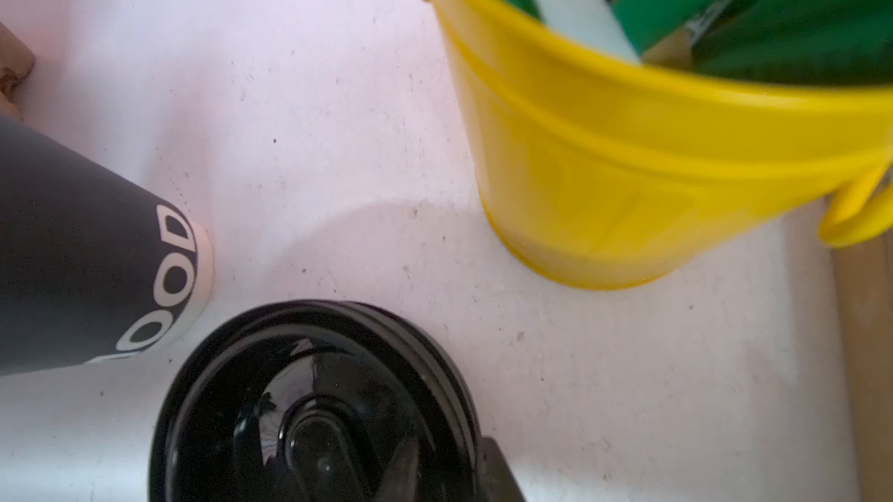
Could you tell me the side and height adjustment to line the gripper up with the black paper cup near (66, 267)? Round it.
Left 12 centimeters; up 3 centimeters.
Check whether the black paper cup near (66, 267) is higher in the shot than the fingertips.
Yes.
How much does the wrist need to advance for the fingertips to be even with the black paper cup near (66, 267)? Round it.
4 centimeters.
